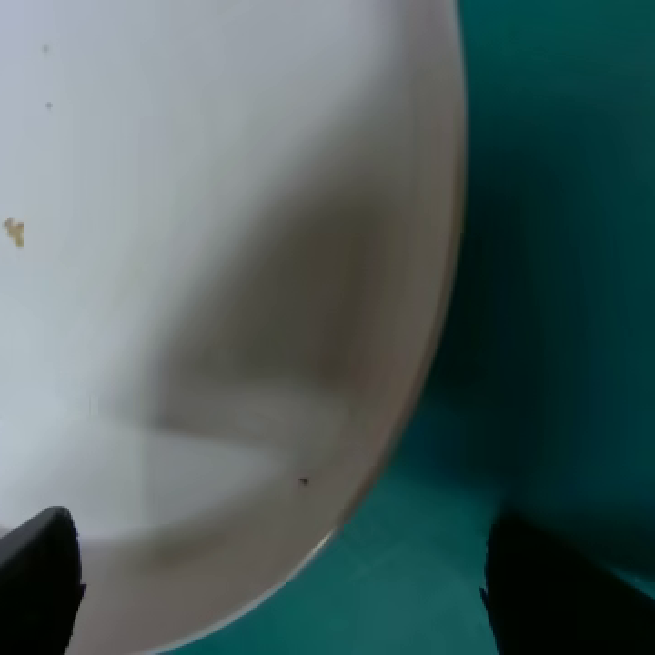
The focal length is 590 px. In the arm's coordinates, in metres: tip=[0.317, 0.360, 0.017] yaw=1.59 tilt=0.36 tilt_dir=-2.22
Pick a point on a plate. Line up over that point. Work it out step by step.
Plate: at (66, 273)
Where the gripper would land: (298, 506)
Error right in the image ≈ -0.050 m
Error up in the image ≈ 0.039 m
Image right, in the arm's axes = (cos(yaw), sin(yaw)) = (cos(1.59), sin(1.59)) = (-0.019, 1.000)
Image up, in the arm's axes = (-sin(yaw), cos(yaw)) = (-1.000, -0.019)
Move = error right · image right + error up · image up = -0.050 · (-0.019, 1.000) + 0.039 · (-1.000, -0.019) = (-0.038, -0.051) m
New position = tip + move = (0.317, 0.360) + (-0.038, -0.051) = (0.279, 0.309) m
Length of the move = √((-0.038)² + (-0.051)²) = 0.064 m
Lined up already (within 0.02 m)? 0.064 ≥ 0.02, so no
